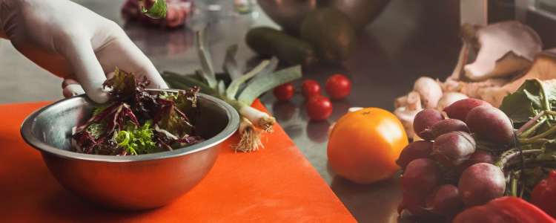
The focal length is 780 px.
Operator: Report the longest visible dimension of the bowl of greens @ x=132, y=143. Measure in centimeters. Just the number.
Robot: 18.2
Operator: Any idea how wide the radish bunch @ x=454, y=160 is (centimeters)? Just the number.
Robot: 11.4
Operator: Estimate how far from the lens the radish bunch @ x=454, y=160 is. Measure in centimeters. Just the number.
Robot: 66.4
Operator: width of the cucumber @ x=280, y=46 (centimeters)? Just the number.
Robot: 4.0
